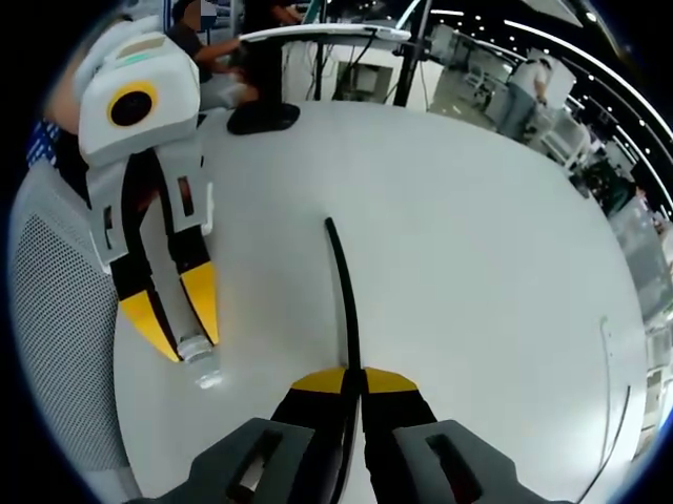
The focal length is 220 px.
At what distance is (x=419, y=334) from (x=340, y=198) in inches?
5.01

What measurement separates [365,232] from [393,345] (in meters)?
0.09

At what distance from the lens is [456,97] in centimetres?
285.0

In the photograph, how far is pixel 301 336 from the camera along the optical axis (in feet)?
0.43

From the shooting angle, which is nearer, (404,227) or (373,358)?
(373,358)

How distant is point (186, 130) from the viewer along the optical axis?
0.09 meters

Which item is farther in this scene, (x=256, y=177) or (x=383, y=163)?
(x=383, y=163)

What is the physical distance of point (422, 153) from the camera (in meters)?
0.25

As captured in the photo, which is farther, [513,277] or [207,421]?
[513,277]

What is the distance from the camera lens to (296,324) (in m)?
0.13

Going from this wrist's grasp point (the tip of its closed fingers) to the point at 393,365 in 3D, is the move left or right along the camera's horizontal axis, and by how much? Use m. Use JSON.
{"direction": "right", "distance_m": 0.025}

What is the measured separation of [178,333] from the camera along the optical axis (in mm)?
116

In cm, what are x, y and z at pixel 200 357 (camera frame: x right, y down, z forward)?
(-9.5, 6.3, 11.2)

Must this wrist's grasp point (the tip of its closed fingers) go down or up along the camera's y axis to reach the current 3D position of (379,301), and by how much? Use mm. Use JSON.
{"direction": "up", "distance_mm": 35}

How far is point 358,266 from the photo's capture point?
15.8 centimetres

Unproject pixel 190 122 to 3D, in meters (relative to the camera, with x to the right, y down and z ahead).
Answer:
(-0.087, -0.078, 0.083)

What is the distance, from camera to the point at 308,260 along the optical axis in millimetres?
156

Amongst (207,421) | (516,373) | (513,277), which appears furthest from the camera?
(513,277)

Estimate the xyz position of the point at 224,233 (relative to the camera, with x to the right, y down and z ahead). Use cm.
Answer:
(-9.9, -2.2, 16.0)

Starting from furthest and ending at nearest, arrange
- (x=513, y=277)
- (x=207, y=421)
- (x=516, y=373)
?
(x=513, y=277) → (x=516, y=373) → (x=207, y=421)

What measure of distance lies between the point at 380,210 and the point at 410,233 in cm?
3.3

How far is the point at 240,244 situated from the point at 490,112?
418.7 centimetres

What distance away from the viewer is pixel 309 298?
0.14 meters

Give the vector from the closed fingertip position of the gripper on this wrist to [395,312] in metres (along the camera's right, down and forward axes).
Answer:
(0.029, -0.028, 0.019)

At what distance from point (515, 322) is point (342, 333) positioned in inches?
5.95

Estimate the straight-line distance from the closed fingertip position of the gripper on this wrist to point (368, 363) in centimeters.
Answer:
0.9

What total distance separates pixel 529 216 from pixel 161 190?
0.38 m
